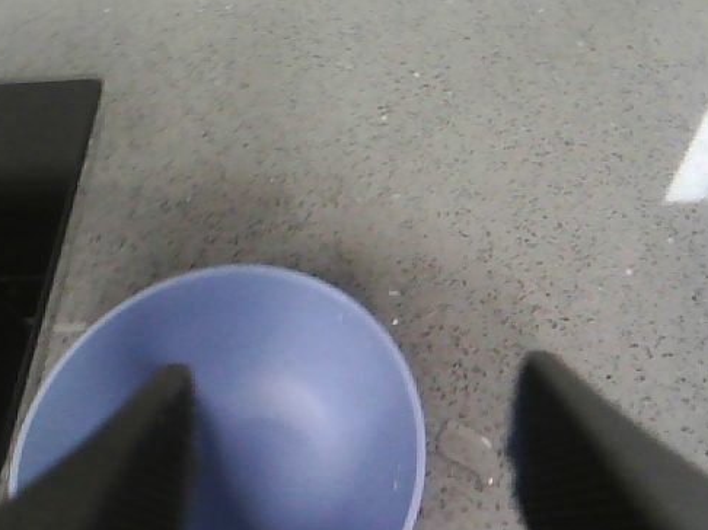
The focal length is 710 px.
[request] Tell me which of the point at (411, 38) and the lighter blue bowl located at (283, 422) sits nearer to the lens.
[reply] The lighter blue bowl located at (283, 422)
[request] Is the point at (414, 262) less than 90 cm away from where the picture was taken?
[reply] Yes
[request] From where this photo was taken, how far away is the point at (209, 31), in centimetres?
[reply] 48.2 cm
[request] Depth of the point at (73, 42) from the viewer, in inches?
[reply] 19.2 in
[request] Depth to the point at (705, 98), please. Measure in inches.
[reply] 16.5 in
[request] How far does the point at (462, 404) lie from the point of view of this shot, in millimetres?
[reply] 339 mm
